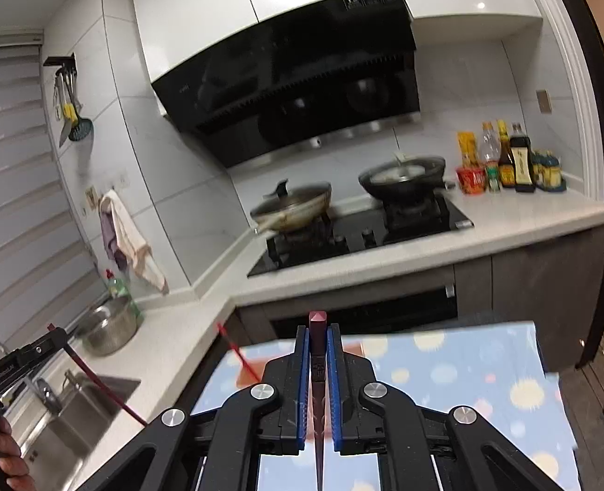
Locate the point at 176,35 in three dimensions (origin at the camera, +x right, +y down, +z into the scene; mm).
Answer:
(-464, -764, 764)

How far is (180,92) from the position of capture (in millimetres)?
863

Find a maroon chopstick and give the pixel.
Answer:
(318, 389)

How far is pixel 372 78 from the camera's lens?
0.910m

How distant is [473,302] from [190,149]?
1.167 metres

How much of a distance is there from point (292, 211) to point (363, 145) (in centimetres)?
49.5

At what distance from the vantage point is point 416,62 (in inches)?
39.03

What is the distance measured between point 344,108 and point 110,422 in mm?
1242

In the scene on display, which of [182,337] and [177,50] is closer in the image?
[182,337]

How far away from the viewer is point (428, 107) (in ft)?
3.471

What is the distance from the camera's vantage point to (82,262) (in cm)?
93.5

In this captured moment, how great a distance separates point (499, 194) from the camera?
91.4 cm

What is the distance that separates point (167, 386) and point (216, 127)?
94.4 cm

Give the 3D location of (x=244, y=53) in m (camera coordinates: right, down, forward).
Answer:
(-0.194, -0.623, 0.770)

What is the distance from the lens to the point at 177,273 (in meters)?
0.915

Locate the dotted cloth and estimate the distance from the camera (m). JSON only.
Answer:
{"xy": [457, 370], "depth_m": 0.413}

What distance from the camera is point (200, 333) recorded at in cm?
71.7

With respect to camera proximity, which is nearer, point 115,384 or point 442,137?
point 115,384

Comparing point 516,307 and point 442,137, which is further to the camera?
point 442,137
